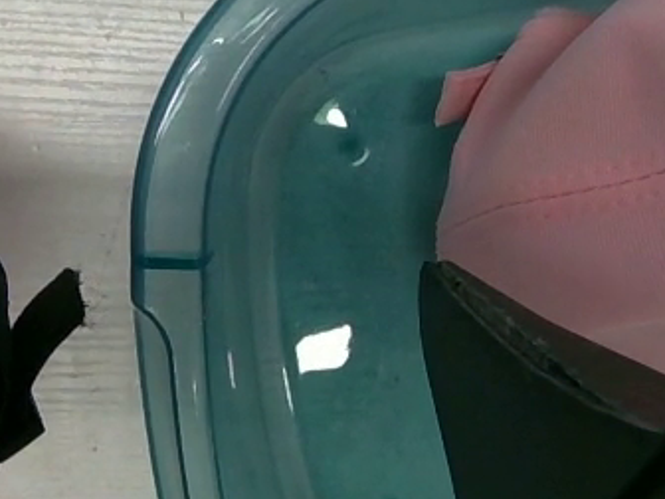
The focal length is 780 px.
Query: What's the distance to point column 82, row 272 from the camera position? Answer in a sentence.
Result: It's roughly 25.2cm from the lens.
Query: Give the depth of point column 418, row 155 relative to the camera. Answer in a sentence.
Result: It's roughly 26.0cm from the lens.
Query: Which one is more distant from the lens: point column 175, row 187 or point column 404, row 416? Answer in a sentence.
Result: I'd go with point column 404, row 416.
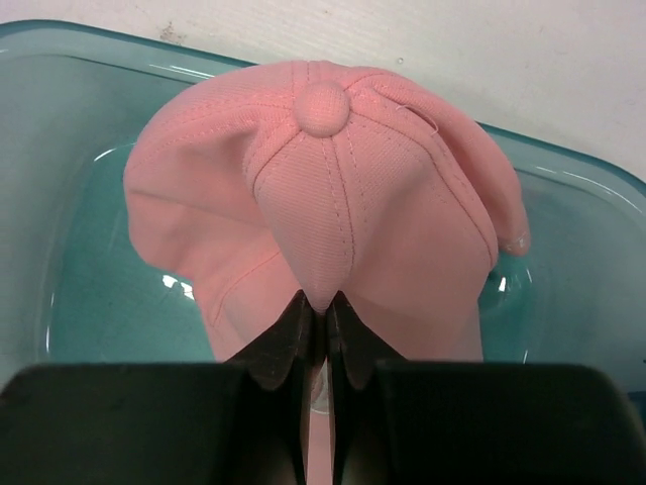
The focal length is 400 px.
Query: What's the distance to point column 203, row 91 from the camera position? Answer in a sentence.
Result: It's roughly 13.0cm from the lens.
Query: Give the depth of point column 431, row 161 relative to the camera. Answer in a sentence.
Result: It's roughly 12.5cm from the lens.
Query: Which one is more distant from the lens: point column 127, row 22 or point column 336, row 204? Answer in a sentence.
Result: I'd go with point column 127, row 22.
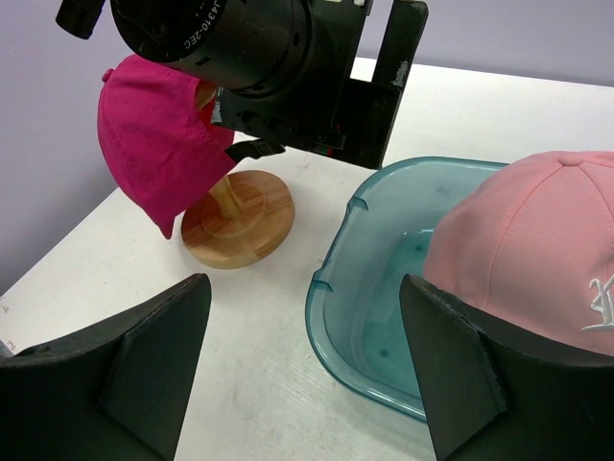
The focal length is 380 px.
Query: What's the distance to point column 60, row 64 from the camera position? Answer in a sentence.
Result: It's roughly 54.5cm from the lens.
Query: Give the depth of point column 528, row 68 relative to the camera. Answer in a sentence.
Result: It's roughly 55.5cm from the lens.
Query: Which one is more distant from the lens: point column 434, row 301 or point column 267, row 439? Answer in a sentence.
Result: I'd go with point column 267, row 439.
